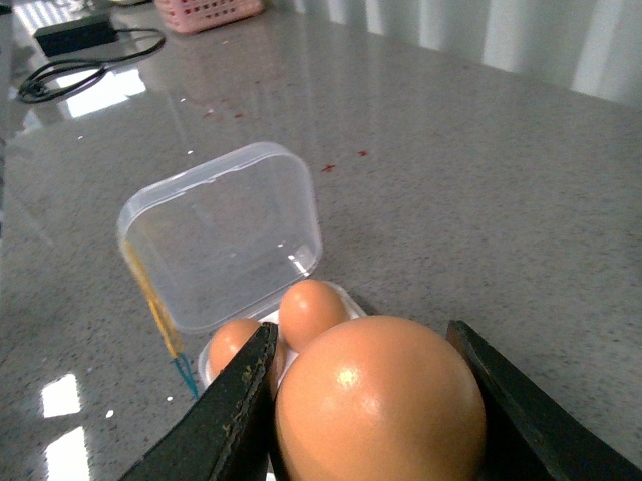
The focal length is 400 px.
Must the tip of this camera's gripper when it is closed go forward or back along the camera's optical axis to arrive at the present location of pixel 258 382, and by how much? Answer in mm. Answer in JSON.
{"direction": "back", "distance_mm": 24}

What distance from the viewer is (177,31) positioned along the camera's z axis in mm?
968

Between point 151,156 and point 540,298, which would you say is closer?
point 540,298

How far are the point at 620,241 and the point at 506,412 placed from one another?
0.31 meters

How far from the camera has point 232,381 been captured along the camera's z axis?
0.245ft

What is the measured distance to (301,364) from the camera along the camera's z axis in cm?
8.1

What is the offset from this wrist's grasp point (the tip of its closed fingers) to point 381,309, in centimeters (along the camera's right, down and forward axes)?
(3.6, 2.4, 19.4)

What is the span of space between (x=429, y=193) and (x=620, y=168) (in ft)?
0.59

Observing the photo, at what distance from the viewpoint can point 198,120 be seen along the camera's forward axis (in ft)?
1.92

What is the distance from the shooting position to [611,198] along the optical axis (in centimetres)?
34.6

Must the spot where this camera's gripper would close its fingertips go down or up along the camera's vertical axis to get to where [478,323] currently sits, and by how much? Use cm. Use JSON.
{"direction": "down", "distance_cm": 3.1}

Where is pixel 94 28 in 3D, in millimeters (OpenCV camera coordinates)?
(-525, -503, 914)

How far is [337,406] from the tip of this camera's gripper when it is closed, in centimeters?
3.2

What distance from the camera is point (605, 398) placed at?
0.732ft

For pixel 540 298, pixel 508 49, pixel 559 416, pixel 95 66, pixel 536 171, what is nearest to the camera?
pixel 559 416

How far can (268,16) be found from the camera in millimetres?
1043

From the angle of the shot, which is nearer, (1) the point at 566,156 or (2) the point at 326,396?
(2) the point at 326,396

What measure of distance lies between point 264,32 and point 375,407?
1.02 metres

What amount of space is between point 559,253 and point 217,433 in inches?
12.55

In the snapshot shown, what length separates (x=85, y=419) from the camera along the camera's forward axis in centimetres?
25.8

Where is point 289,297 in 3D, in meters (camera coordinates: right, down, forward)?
(-0.019, 0.030, 0.236)

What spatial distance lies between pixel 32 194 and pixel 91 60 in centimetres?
50.9

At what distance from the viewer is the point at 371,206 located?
388 millimetres

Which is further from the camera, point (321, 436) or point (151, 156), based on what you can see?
point (151, 156)

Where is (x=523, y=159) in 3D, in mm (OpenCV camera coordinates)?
(208, -89, 410)

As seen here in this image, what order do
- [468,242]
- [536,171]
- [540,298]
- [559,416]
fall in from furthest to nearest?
1. [536,171]
2. [468,242]
3. [540,298]
4. [559,416]
